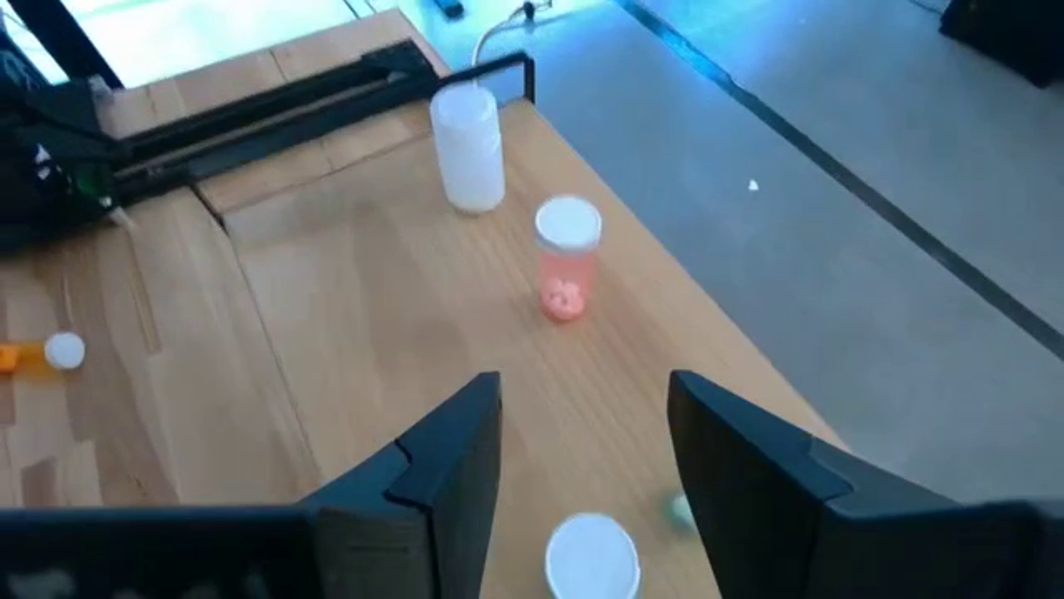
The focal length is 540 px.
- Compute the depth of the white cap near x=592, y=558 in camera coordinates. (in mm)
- 149 millimeters
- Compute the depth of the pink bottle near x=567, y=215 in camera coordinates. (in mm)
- 219 millimeters
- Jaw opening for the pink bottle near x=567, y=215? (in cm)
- 2.3 centimeters
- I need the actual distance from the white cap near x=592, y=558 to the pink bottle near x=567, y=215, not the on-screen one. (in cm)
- 12.7 centimeters
